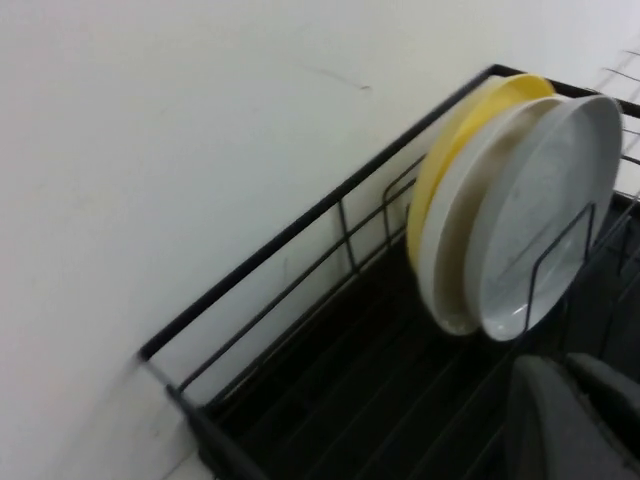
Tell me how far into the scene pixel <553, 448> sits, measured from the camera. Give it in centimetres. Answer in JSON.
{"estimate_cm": 8.2}
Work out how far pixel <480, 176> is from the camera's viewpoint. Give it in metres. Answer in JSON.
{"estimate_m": 0.421}
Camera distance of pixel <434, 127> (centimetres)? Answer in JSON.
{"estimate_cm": 54.9}
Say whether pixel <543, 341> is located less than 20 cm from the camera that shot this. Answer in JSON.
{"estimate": false}
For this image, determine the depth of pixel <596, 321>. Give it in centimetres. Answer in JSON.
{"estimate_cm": 49.9}
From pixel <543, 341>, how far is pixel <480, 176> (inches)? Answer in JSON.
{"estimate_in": 6.6}
